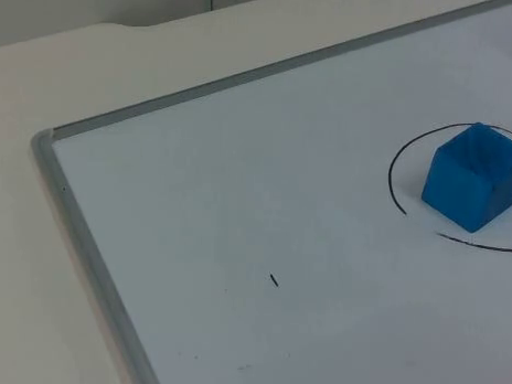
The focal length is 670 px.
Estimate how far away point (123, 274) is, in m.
0.502
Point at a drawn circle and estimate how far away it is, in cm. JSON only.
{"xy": [470, 240], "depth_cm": 50.5}
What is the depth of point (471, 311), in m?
0.464
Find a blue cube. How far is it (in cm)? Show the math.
Position in the image: (480, 168)
Endpoints: (450, 217), (501, 133)
Size in pixels = sqrt((501 - 450)**2 + (217 - 133)**2) = 98 px
True size ~ 6.9 cm
Depth = focal length * true size / size in pixels = 670 * 6.9 / 98 = 47.2 cm
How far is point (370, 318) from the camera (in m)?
0.465
